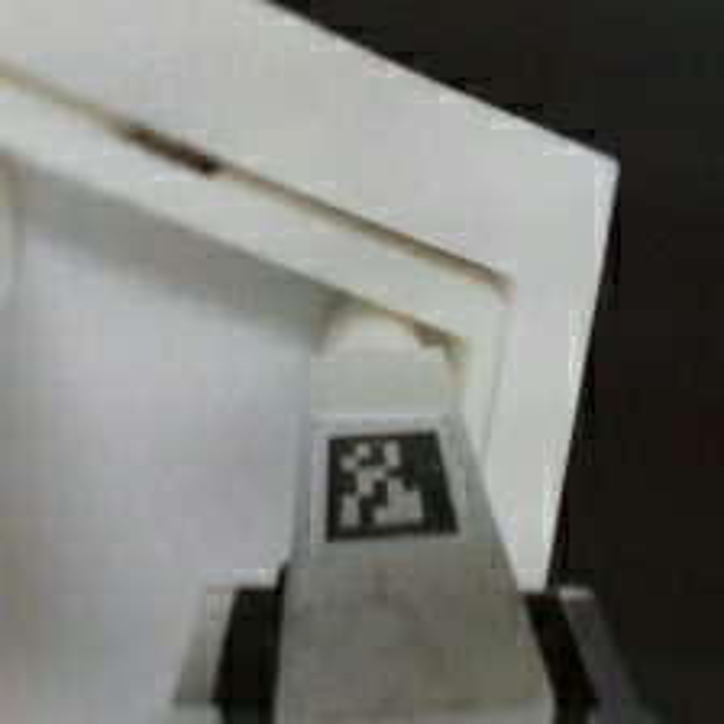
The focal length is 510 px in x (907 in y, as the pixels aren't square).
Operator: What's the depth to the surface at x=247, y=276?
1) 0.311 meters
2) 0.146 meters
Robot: 2)
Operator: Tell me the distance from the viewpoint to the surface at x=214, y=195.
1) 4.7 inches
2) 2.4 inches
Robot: 1)
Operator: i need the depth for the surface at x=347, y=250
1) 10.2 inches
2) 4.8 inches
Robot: 2)
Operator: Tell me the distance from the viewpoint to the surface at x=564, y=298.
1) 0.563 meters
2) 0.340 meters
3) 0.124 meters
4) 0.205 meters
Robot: 3)
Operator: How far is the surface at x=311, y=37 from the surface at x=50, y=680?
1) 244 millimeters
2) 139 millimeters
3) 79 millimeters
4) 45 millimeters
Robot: 2)
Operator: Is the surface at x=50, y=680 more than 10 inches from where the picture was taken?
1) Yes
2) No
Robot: 2)
